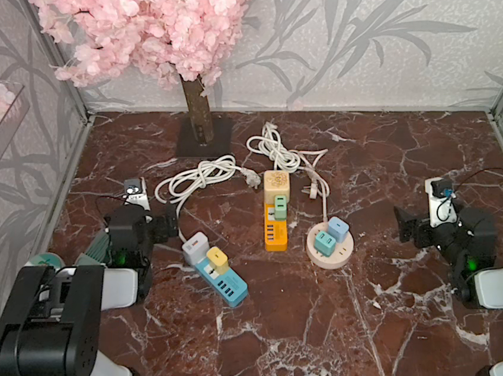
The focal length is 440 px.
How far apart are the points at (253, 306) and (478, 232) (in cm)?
45.1
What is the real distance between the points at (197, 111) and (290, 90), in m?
0.292
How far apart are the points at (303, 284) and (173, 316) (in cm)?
27.1
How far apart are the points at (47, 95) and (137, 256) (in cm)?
59.0
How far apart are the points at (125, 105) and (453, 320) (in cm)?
99.4
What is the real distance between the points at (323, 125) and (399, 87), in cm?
24.0
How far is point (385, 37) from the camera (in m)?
1.098
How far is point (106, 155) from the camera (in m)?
1.136
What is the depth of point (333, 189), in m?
1.063
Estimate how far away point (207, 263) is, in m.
0.897
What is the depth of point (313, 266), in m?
0.938
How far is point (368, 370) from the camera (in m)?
0.807
